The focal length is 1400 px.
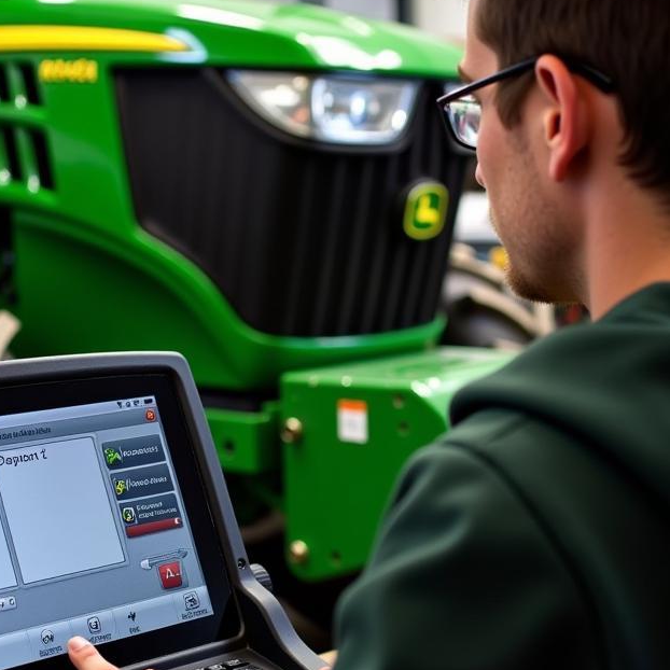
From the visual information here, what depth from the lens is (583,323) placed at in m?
0.72

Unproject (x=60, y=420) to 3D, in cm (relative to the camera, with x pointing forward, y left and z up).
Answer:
(102, 20, -6)

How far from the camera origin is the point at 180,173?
2.43 meters

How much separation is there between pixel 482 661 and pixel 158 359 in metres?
0.52

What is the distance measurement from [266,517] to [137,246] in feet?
1.91

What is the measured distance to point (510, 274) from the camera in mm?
923

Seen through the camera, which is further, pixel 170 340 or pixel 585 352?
pixel 170 340

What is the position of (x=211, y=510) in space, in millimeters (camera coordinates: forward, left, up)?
(1084, 96, -136)

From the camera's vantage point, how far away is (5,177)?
2597 mm

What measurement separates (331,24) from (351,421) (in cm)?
75

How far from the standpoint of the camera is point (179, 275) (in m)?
2.43

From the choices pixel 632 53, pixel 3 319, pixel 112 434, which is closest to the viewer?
pixel 632 53

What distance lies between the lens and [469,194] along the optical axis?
466 centimetres

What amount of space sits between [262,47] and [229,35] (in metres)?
0.06

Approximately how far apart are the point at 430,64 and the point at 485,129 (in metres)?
1.76

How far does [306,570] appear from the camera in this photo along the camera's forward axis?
2414 millimetres

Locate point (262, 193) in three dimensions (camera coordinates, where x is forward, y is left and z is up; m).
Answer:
(2.39, 0.12, 0.24)

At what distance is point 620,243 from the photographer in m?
0.78

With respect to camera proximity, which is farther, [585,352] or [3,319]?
[3,319]

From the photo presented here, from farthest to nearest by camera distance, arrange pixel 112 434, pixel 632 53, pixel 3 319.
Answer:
pixel 3 319 > pixel 112 434 > pixel 632 53

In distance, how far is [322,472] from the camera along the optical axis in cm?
236

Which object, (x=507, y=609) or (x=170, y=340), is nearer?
(x=507, y=609)

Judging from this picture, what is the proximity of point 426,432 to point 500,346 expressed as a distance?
888 millimetres
